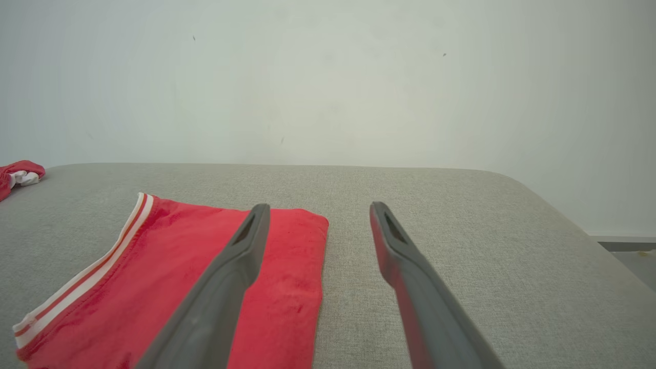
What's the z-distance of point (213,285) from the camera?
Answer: 0.070 m
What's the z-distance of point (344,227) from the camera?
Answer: 0.303 m
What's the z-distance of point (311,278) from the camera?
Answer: 0.215 m
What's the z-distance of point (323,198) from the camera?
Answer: 0.364 m
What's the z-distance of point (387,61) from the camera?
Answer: 0.557 m
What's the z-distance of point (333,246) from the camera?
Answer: 0.276 m
